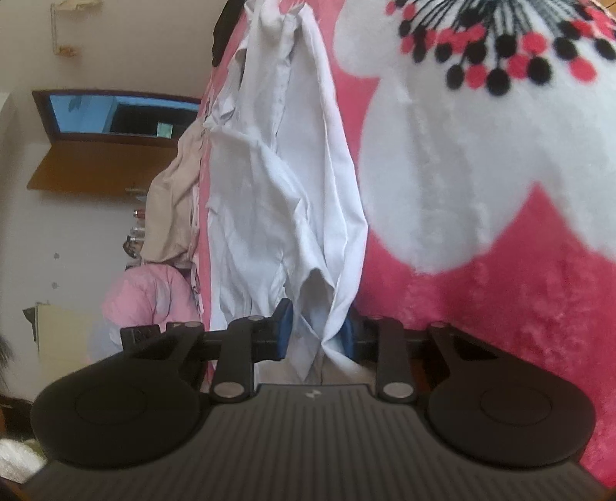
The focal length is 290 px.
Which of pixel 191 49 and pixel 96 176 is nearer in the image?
pixel 191 49

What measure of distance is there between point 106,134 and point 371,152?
9.730 feet

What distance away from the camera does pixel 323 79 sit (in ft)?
0.553

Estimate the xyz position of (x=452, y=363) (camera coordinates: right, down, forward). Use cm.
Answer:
(3.6, 3.1, 6.2)

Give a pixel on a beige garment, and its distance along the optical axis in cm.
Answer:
[173, 200], 74.4 cm

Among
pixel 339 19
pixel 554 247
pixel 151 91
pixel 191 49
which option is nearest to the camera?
pixel 554 247

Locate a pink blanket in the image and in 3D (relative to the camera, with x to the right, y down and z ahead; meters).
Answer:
[500, 308], at (0.062, 0.023, 0.079)

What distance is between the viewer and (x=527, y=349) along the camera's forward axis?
0.067m

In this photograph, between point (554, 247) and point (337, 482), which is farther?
point (554, 247)

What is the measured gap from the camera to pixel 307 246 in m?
0.151

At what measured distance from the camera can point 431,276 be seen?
0.107 metres

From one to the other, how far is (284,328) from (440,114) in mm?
105

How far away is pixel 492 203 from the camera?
0.083 meters

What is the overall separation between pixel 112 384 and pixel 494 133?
13.2 centimetres

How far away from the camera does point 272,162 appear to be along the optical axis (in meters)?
0.216

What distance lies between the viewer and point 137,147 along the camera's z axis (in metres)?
2.296

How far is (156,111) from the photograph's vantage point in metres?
2.285

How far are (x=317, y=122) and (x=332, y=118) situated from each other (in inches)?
1.16

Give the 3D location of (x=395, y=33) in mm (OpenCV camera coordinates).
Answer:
(42, -106, 116)
